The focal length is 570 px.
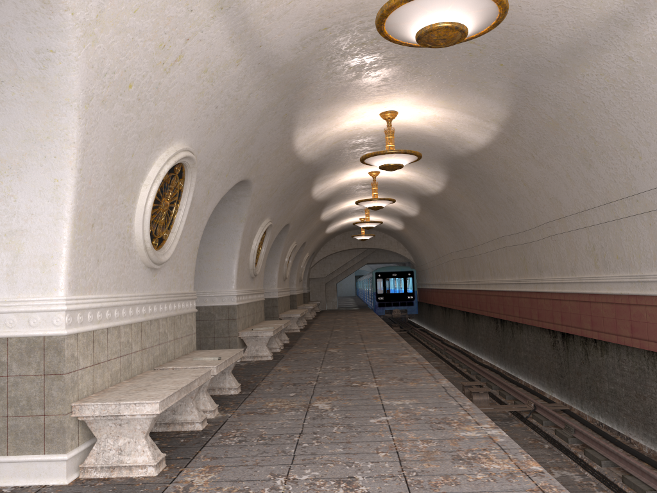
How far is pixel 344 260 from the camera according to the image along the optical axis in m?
29.3

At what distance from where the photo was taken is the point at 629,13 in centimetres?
490

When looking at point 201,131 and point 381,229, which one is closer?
point 201,131

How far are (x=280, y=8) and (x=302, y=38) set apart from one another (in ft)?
2.70

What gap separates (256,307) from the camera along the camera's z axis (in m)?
12.0

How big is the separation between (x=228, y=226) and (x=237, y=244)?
363 millimetres

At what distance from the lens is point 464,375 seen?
14.1 m

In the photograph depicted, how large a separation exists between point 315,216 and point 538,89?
36.8 feet

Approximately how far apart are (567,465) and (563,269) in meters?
3.51

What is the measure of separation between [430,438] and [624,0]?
13.0 feet

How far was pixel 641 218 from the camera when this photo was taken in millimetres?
6853

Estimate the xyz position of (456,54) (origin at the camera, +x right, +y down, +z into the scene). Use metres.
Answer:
(1.54, -2.31, 6.85)

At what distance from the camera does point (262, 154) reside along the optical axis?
8.15m

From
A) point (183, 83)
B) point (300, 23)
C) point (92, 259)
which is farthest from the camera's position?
point (300, 23)

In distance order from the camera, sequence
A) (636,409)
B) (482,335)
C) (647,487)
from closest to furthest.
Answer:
(647,487), (636,409), (482,335)

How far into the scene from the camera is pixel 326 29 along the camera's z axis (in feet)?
19.0

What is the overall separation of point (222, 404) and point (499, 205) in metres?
7.63

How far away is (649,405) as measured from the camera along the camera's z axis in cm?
722

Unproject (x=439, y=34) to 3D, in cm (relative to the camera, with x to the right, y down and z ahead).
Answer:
(83, -159, 427)

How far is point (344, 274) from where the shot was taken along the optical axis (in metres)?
30.8

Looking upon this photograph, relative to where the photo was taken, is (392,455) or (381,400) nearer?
(392,455)

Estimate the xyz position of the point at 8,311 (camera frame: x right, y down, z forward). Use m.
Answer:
(-2.15, 0.43, 3.82)

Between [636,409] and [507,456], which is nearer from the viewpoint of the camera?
[507,456]
